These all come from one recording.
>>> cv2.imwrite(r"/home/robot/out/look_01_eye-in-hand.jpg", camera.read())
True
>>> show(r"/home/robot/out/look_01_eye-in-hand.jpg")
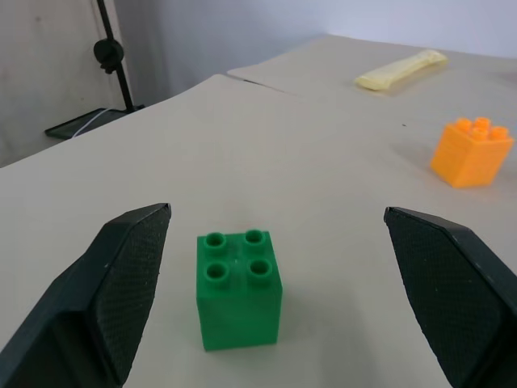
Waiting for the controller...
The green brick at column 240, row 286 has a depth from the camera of twelve centimetres.
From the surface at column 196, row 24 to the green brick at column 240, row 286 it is ninety centimetres.
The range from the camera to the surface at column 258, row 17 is seventy-nine centimetres.
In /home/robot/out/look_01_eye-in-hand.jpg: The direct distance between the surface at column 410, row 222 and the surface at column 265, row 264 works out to five centimetres.
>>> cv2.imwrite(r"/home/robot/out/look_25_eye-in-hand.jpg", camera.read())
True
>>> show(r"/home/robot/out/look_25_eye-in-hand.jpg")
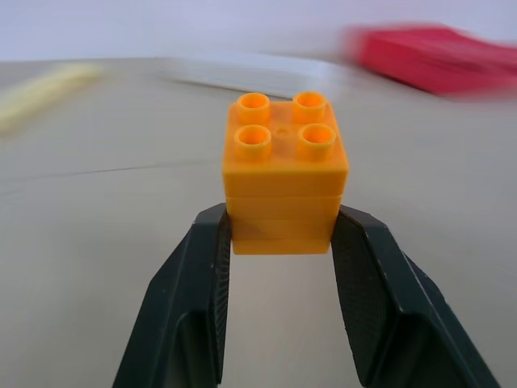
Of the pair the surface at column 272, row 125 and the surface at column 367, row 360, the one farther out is the surface at column 272, row 125.
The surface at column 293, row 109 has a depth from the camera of nine centimetres.
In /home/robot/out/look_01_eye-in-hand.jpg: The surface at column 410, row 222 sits nine centimetres from the camera.
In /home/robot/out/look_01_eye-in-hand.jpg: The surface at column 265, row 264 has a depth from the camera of twelve centimetres.
